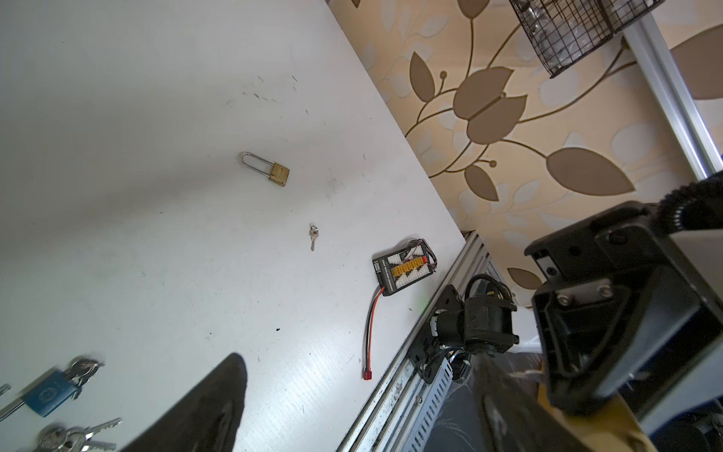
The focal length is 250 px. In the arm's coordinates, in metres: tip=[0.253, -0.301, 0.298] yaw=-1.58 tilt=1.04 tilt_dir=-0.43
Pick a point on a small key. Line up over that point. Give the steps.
Small key: pixel (313, 236)
Spot straight below the gripper: (224, 359)
Offset right in the image ≈ 0.098 m
Offset up in the image ≈ 0.170 m
Image right, in the arm's axes = (cos(yaw), sin(yaw)) = (cos(-1.58), sin(-1.58)) = (-0.009, -1.000)
Image up, in the arm's axes = (-sin(yaw), cos(yaw)) = (1.000, -0.009)
Move = offset right × image right + offset up × image up = 0.098 × (-0.009, -1.000) + 0.170 × (1.000, -0.009) = (0.169, -0.100) m
Target = tip + move = (0.253, -0.301) + (0.169, -0.100) = (0.422, -0.401) m
Distance to move = √(0.169² + (-0.100)²) = 0.196 m
Lined up already (within 0.02 m)? 0.196 ≥ 0.02, so no
